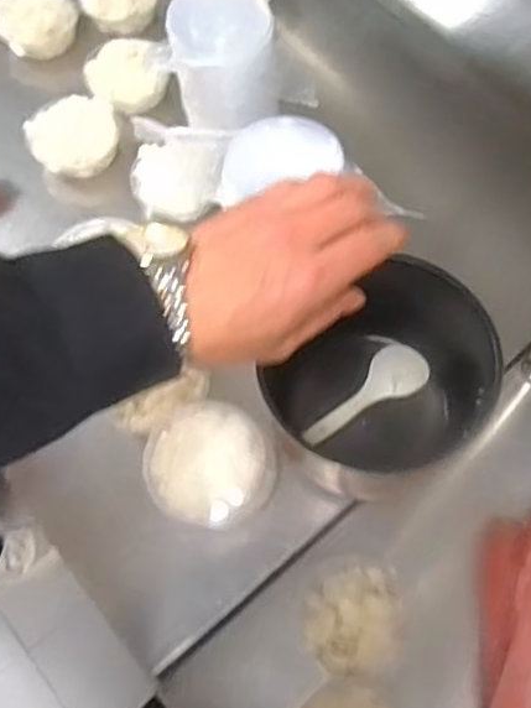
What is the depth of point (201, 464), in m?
0.684
